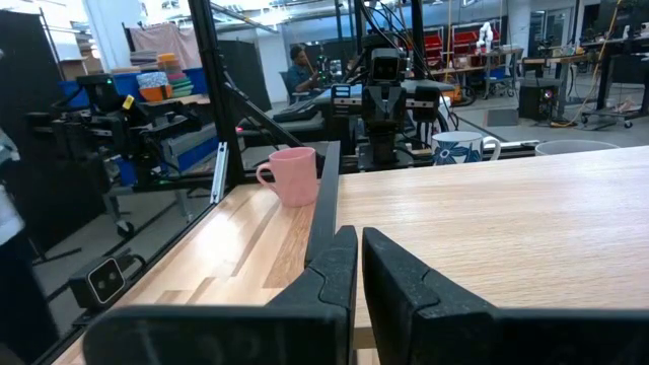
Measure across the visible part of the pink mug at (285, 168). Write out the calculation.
Actual size ≈ 11.9 cm
Opposite edges: (284, 148), (288, 206)
Size in pixels = √((288 − 284)² + (206 − 148)²) = 58 px
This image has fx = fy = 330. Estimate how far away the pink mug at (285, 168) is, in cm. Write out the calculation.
Distance from the camera = focal length × actual size / size in pixels = 330 × 11.9 / 58 = 67.7 cm
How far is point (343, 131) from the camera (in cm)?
116.0
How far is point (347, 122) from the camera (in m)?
1.145
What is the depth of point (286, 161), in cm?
61.1
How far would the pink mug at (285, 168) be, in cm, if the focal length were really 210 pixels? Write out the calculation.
Distance from the camera = focal length × actual size / size in pixels = 210 × 11.9 / 58 = 43.1 cm
